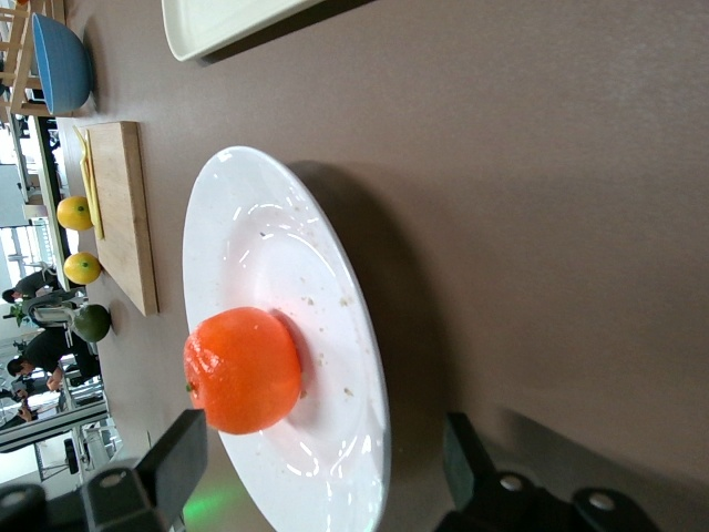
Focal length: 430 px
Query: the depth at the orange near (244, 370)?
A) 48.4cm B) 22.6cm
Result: B
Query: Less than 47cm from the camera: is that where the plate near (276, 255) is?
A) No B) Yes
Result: B
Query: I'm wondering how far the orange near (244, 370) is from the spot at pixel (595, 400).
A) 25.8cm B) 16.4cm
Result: B
